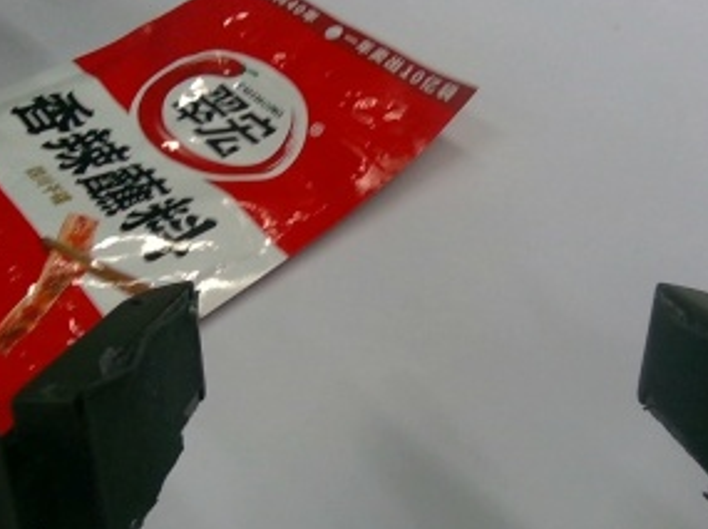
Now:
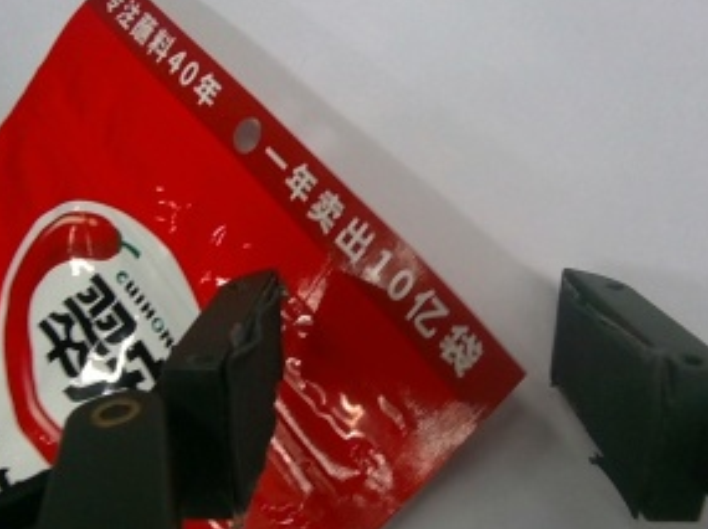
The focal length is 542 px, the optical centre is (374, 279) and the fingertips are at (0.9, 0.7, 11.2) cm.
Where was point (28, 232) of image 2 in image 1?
[171, 62]
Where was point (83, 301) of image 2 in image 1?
[209, 95]
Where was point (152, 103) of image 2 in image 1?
[273, 18]
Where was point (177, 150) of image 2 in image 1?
[289, 35]
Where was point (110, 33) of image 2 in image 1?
out of view
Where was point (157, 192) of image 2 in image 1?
[275, 50]
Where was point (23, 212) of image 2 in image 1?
[167, 54]
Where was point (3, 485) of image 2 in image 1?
[137, 169]
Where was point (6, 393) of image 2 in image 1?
[140, 133]
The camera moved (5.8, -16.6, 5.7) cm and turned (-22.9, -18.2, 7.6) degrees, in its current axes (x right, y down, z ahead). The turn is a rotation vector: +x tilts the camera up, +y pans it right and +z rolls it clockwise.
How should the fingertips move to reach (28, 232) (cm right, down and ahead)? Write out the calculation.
Same point in image 1: (171, 62)
Lens distortion: small
Corrected for the turn = (171, 62) rotated by (22.9, 18.2, -7.6) degrees = (278, -194)
Shift in y = -194 - 232 = -426 px
Pixels from centre = -194 - 279 = -473 px
Depth = (focal length * move down - pixels from centre * move ahead) / shift = (542 * (-16.6) - (-473) * 5.7) / (-426) = (-8997.2 - (-2696.1)) / (-426) = -6301.1 / (-426) = 14.8 cm
Right of the camera = (x - centre x) * depth / focal length = (28 - 374) * 14.8 / 542 = -9.4 cm
Down from the camera = (y - centre y) * depth / focal length = (232 - 279) * 14.8 / 542 = -1.3 cm
From the fingertips = (right, down, depth) - fingertips = (-9.4, -1.3, 14.8) - (0.9, 0.7, 11.2) = (-10.3, -2.0, 3.6) cm
Between the fingers? no
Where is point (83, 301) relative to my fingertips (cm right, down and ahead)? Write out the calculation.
Same point in image 1: (209, 95)
Lens distortion: small
Corrected for the turn = (209, 95) rotated by (22.9, 18.2, -7.6) degrees = (327, -162)
Shift in y = -162 - 301 = -463 px
Pixels from centre = -162 - 279 = -441 px
Depth = (focal length * move down - pixels from centre * move ahead) / shift = (542 * (-16.6) - (-441) * 5.7) / (-463) = (-8997.2 - (-2513.7)) / (-463) = -6483.5 / (-463) = 14.0 cm
Right of the camera = (x - centre x) * depth / focal length = (83 - 374) * 14.0 / 542 = -7.5 cm
Down from the camera = (y - centre y) * depth / focal length = (301 - 279) * 14.0 / 542 = 0.6 cm
From the fingertips = (right, down, depth) - fingertips = (-7.5, 0.6, 14.0) - (0.9, 0.7, 11.2) = (-8.4, -0.1, 2.8) cm
Between the fingers? no
